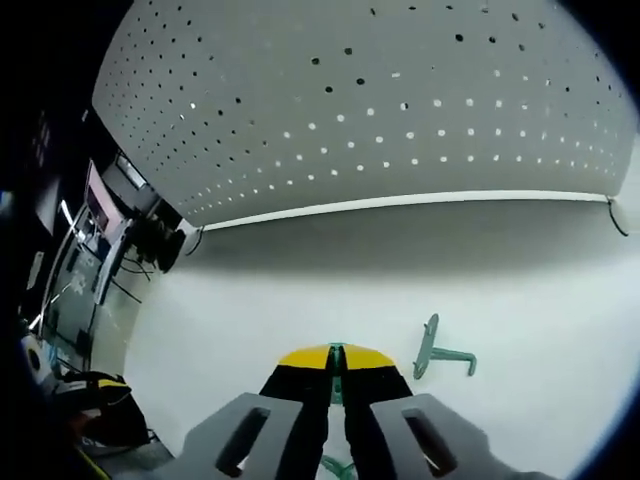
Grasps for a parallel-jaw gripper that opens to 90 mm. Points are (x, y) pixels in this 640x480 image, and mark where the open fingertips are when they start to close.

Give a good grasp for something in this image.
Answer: [[404, 342], [448, 354]]

